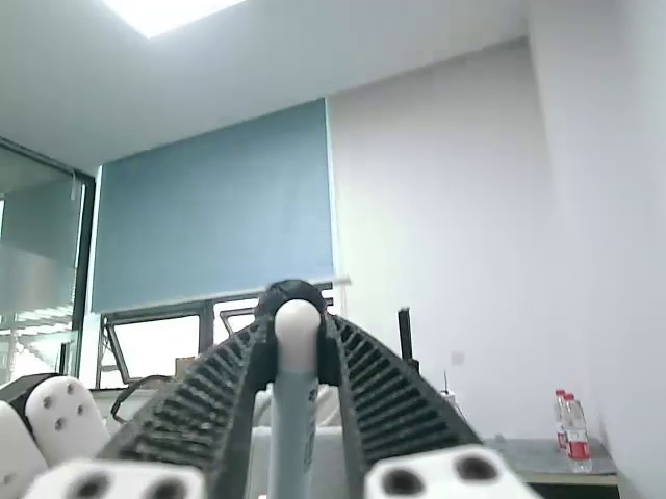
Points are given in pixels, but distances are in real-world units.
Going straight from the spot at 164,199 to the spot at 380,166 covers 131 cm.
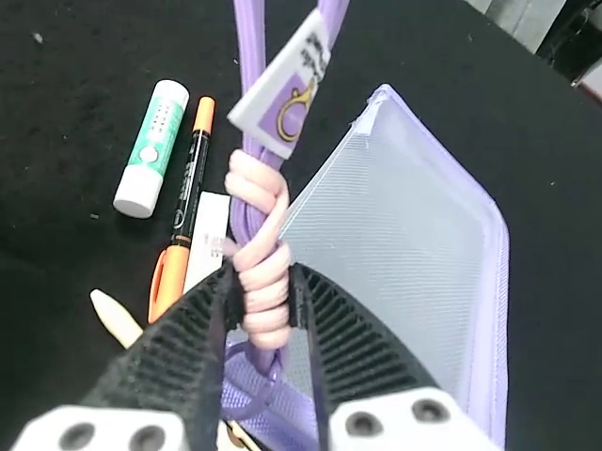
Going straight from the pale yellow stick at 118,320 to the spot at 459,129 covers 27 cm.
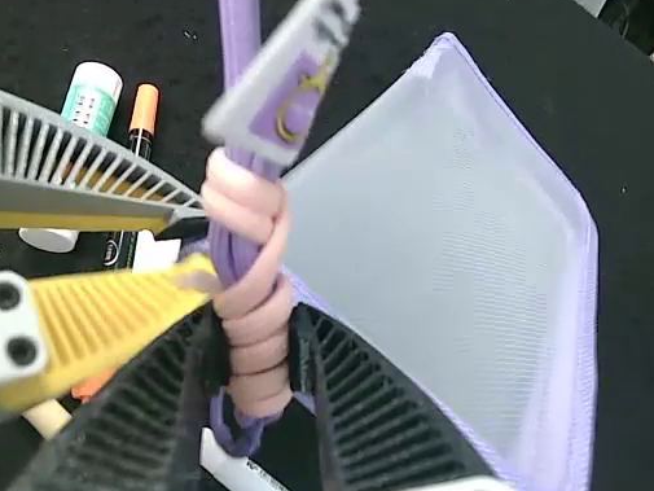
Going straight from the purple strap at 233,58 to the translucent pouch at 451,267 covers 19 cm.
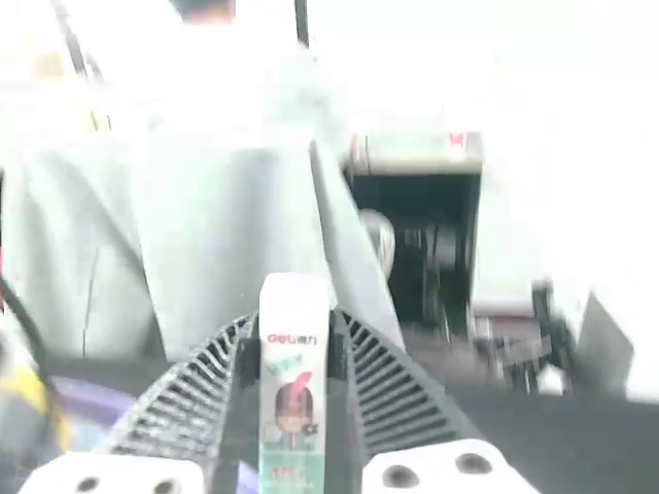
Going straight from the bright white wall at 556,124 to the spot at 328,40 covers 86 cm.
